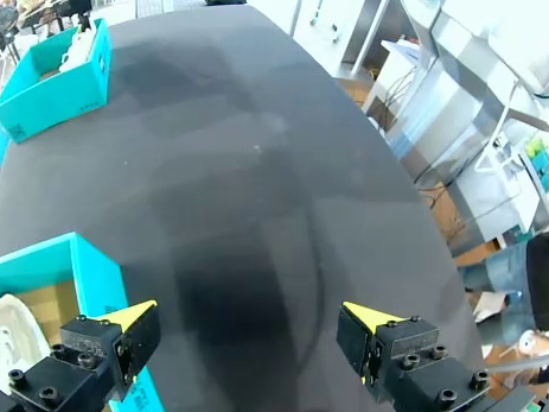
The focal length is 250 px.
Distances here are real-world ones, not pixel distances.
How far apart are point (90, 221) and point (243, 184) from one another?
289mm

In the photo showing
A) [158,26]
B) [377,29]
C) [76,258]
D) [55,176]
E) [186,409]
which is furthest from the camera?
[377,29]

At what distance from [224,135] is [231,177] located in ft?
0.342

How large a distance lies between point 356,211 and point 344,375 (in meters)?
0.299

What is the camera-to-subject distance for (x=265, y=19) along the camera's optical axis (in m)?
0.851

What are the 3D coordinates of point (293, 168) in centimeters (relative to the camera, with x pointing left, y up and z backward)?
(-3.8, 7.4, -48.9)

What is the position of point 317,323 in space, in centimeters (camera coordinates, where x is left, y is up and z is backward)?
(-7.0, -18.3, -36.1)

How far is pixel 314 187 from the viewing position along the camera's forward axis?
0.478 metres

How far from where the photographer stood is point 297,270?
395 millimetres

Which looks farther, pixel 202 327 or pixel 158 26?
pixel 158 26

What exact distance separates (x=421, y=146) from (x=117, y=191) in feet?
3.027

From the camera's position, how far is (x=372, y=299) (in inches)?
15.58

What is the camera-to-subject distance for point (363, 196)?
0.492 metres

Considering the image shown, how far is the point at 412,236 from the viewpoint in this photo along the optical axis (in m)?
0.473

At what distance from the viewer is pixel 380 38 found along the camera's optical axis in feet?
5.657

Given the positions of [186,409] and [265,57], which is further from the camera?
[265,57]

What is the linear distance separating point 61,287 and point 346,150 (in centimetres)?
63.1

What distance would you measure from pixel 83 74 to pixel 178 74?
0.262m

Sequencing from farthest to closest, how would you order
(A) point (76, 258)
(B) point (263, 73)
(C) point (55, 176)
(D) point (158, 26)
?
(D) point (158, 26) > (B) point (263, 73) > (C) point (55, 176) > (A) point (76, 258)

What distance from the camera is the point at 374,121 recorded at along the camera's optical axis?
1316mm

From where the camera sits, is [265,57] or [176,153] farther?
[265,57]

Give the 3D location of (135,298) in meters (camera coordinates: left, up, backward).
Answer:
(0.208, -0.141, -0.320)

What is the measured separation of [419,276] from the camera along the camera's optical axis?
0.435m
